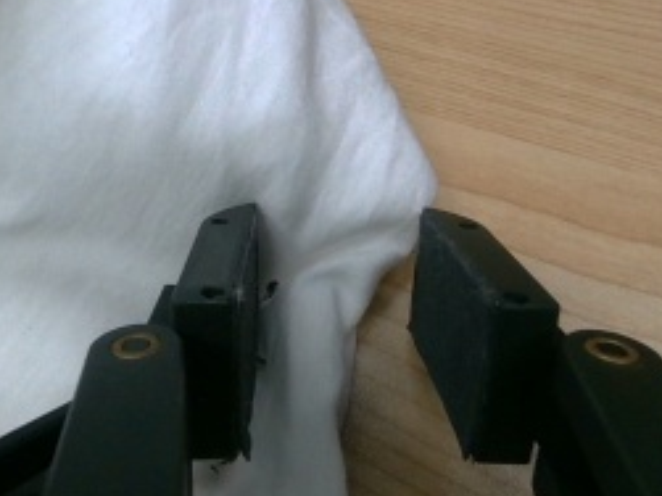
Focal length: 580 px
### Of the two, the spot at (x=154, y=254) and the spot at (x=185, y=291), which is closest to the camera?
The spot at (x=185, y=291)

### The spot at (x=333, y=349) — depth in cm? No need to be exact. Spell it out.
Nine centimetres

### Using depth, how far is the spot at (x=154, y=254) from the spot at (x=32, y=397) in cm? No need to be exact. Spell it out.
Three centimetres

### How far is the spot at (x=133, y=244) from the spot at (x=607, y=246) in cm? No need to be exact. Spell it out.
Ten centimetres

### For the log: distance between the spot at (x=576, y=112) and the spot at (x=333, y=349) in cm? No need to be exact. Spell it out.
Ten centimetres

